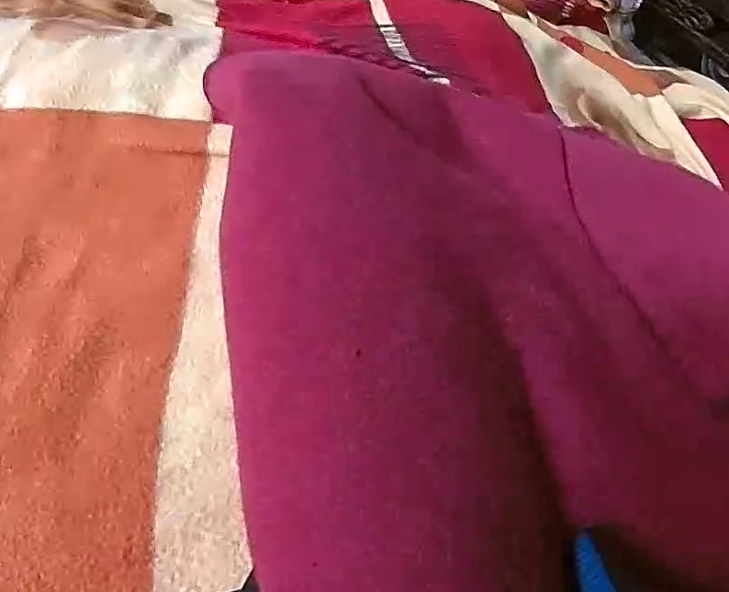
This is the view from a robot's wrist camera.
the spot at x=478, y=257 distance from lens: 14.5 cm
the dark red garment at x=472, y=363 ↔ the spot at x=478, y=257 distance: 3.6 cm
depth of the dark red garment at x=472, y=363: 12.1 cm
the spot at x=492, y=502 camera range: 10.0 cm
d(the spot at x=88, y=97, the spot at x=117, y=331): 13.1 cm
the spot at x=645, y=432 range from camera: 12.4 cm
